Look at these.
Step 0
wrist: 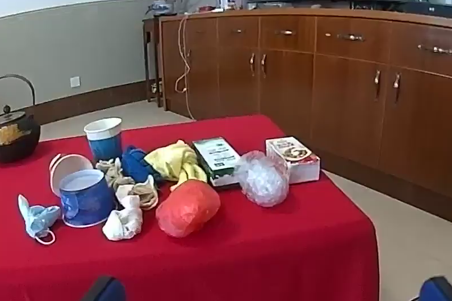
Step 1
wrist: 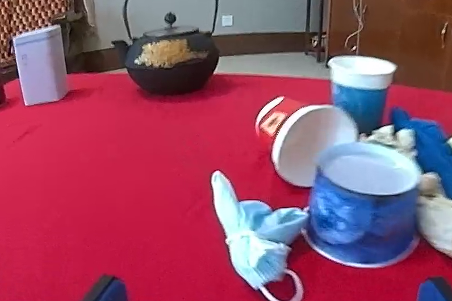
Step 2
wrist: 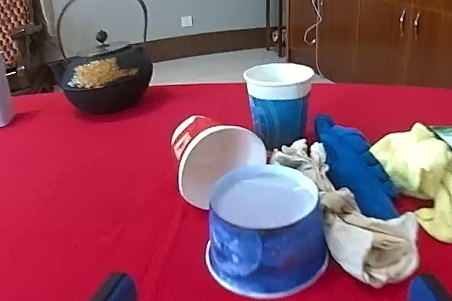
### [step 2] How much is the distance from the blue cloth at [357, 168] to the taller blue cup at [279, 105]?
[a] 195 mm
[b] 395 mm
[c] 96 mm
c

